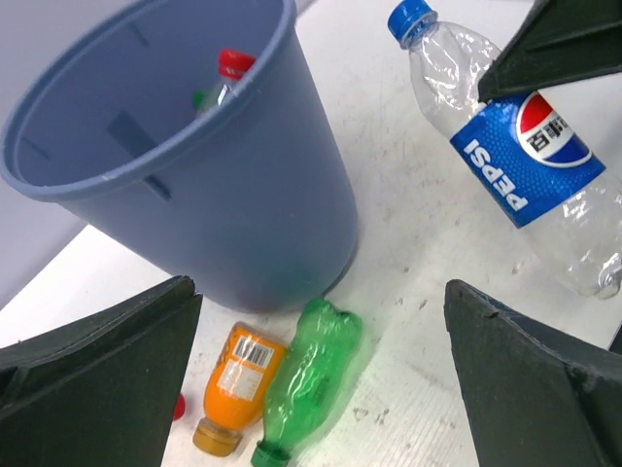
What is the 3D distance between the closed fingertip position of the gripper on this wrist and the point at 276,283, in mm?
249

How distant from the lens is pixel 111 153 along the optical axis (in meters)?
0.423

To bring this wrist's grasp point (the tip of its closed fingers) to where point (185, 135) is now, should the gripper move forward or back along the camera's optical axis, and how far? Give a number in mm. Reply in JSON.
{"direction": "forward", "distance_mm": 92}

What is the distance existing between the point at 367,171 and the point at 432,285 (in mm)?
187

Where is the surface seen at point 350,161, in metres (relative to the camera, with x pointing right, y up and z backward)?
(0.054, 0.097, -0.571)

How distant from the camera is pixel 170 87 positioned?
447mm

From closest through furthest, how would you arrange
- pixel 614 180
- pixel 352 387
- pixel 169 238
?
pixel 614 180 < pixel 169 238 < pixel 352 387

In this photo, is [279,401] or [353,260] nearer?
[279,401]

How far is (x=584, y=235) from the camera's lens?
24.5 centimetres

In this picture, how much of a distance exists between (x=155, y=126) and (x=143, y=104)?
26 mm

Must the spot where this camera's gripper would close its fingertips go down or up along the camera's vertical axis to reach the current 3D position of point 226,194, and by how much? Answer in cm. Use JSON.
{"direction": "up", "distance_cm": 4.5}

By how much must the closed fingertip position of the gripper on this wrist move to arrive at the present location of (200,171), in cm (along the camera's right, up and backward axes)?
(-7.1, 5.7, -11.6)

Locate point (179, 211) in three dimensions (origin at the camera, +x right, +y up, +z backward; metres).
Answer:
(-0.087, 0.014, -0.283)

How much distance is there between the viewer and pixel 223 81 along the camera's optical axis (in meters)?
0.401

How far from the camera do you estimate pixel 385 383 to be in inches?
15.49

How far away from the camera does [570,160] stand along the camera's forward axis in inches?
9.58

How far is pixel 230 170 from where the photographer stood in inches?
10.90

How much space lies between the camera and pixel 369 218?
50.7cm

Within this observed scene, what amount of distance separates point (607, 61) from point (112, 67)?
0.404m

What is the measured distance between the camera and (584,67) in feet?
0.733

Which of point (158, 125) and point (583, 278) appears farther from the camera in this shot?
point (158, 125)

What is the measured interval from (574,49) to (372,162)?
13.25 inches

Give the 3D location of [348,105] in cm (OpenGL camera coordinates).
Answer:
(5.8, 19.4, -63.8)

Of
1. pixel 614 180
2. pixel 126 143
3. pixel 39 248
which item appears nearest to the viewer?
pixel 614 180

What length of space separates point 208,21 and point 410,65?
0.715 ft

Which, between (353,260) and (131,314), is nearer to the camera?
(131,314)

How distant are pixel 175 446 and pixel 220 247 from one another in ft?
0.812
